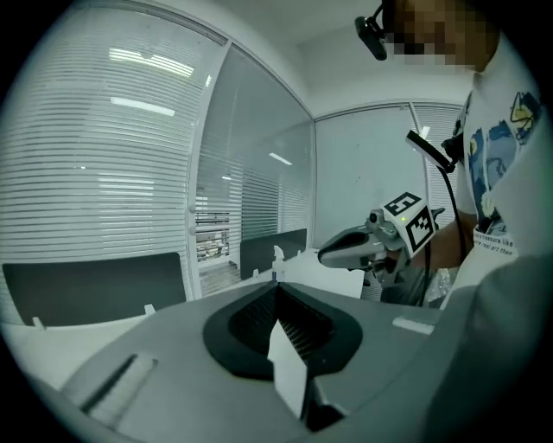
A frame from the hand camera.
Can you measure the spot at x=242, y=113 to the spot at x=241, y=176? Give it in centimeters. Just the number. 42.0
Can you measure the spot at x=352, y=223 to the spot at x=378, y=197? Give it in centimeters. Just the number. 37.1
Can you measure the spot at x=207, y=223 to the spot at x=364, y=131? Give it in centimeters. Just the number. 168.1
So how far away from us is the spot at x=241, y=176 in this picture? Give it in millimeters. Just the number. 720
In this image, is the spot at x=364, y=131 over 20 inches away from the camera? yes
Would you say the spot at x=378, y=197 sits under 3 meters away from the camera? yes
